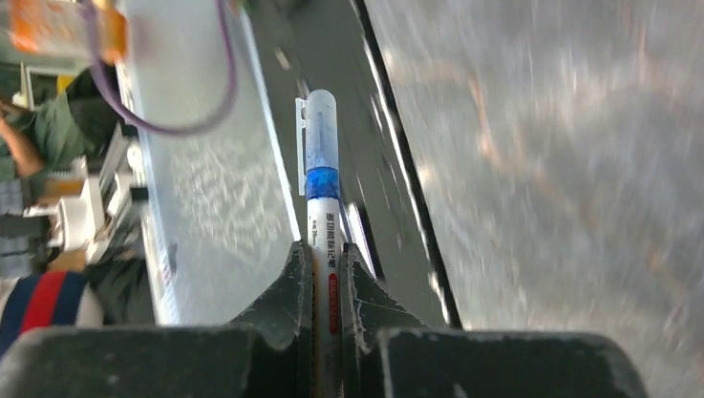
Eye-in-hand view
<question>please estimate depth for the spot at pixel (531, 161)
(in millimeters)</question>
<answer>182 millimeters</answer>
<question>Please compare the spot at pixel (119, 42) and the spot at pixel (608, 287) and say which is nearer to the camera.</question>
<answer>The spot at pixel (608, 287)</answer>
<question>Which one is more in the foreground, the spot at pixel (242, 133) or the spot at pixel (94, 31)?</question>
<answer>The spot at pixel (242, 133)</answer>
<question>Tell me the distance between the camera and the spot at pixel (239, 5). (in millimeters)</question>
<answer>348 millimeters</answer>
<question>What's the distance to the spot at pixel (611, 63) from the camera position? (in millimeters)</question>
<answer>157 millimeters</answer>
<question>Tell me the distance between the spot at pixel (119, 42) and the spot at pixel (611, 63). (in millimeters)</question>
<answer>685 millimeters</answer>
